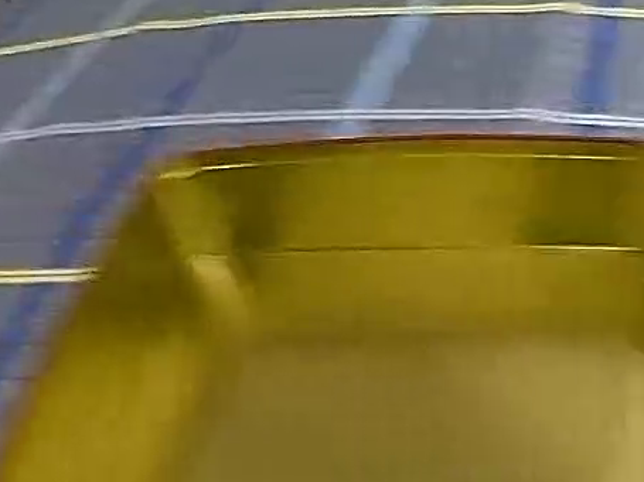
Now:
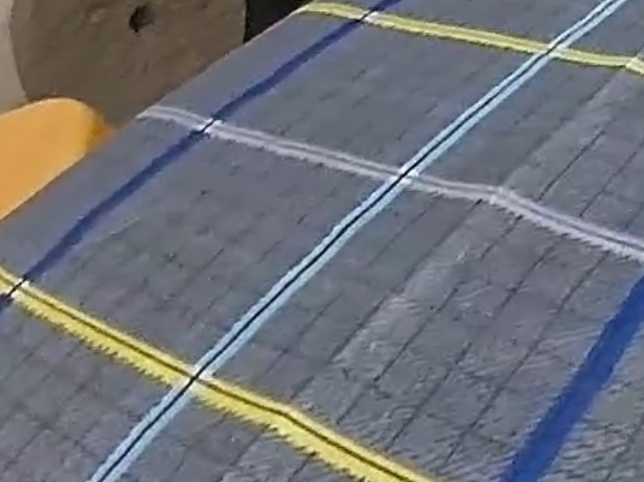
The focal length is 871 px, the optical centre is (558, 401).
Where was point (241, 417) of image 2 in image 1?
out of view
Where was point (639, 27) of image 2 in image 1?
out of view
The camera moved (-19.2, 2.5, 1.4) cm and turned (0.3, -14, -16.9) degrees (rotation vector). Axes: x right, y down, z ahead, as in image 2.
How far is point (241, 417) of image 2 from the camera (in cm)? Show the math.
Same point in image 1: out of view, so can't triangulate
Depth by eye ≈ 23.4 cm
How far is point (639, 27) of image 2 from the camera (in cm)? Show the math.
Same point in image 1: out of view, so can't triangulate
Depth by eye ≈ 37.8 cm
